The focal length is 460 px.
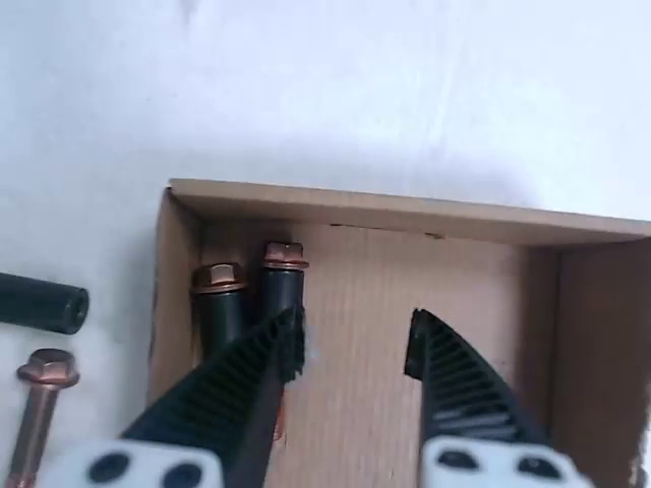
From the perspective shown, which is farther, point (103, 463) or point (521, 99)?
point (521, 99)

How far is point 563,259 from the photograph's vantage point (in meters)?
0.190

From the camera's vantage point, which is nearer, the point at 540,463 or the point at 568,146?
the point at 540,463

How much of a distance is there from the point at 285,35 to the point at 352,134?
0.047m

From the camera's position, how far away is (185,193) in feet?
0.431

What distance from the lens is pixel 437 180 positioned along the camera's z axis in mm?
190

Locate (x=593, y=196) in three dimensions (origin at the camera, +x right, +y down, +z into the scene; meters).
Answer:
(0.110, -0.020, 0.196)

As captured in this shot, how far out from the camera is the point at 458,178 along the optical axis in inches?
7.51

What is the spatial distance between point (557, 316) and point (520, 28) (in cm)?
12.1

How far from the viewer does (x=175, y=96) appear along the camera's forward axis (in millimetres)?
180

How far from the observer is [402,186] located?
18.8cm

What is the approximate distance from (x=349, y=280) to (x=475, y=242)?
54 mm

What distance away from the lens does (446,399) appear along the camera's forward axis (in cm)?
9.2

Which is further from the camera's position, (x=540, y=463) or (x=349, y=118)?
(x=349, y=118)

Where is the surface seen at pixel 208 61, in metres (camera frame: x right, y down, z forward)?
(-0.050, -0.072, 0.181)

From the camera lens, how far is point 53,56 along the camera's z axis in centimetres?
17.6

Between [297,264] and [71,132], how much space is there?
0.331 feet

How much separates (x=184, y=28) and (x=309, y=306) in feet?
0.392

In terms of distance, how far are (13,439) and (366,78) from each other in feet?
0.650

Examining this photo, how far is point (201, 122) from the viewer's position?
0.181m

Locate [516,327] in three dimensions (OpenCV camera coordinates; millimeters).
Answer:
(75, 34, 190)
